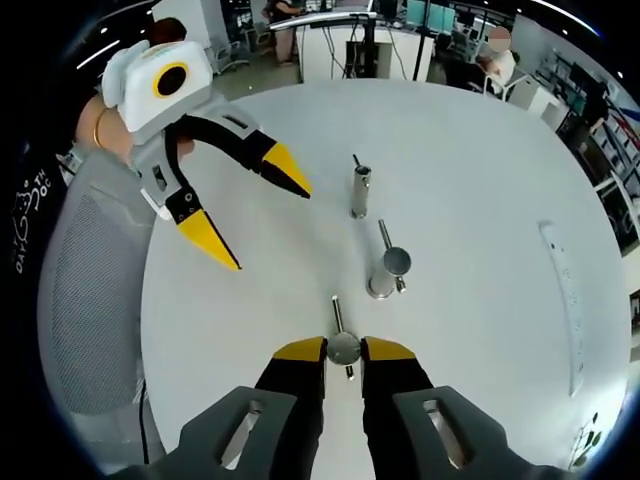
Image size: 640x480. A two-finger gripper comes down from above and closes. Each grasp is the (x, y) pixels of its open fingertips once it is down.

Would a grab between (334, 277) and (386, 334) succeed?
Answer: No

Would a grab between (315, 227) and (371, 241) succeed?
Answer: No

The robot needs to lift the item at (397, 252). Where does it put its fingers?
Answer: [[370, 316], [405, 248]]

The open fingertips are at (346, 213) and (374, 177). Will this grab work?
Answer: Yes

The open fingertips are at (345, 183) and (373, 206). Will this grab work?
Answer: Yes

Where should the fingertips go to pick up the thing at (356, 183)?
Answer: [[337, 184], [384, 203]]

